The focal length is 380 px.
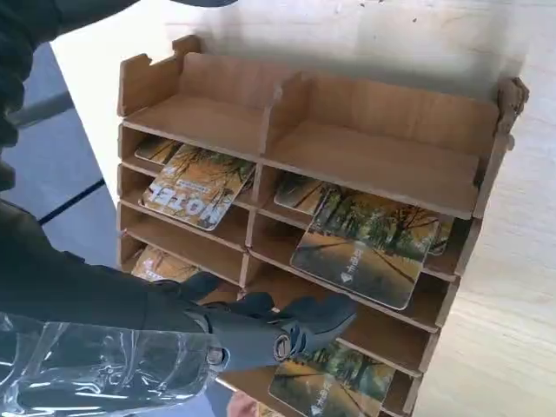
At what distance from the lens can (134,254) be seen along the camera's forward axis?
0.263 meters

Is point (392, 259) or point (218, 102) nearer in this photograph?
point (392, 259)

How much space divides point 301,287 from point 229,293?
5.2 cm

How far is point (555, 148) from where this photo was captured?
0.631 ft

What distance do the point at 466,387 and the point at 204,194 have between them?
292 millimetres

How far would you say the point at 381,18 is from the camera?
200mm

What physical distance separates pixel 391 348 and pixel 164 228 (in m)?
0.156

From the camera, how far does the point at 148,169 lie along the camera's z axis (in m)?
0.226

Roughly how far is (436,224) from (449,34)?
97mm

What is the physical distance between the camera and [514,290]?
0.821 feet

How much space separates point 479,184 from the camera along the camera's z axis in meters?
0.167

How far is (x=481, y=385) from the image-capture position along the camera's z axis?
31.9 cm

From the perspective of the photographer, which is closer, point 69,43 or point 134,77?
point 134,77

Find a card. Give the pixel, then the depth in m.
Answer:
(333, 378), 0.197 m

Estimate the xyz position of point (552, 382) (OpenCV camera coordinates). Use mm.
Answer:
(200, 127, 276)

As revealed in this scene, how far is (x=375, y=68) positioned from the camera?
0.706 feet

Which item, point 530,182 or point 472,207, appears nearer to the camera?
point 472,207

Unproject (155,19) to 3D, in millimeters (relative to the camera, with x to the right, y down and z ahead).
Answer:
(-90, -139, 273)
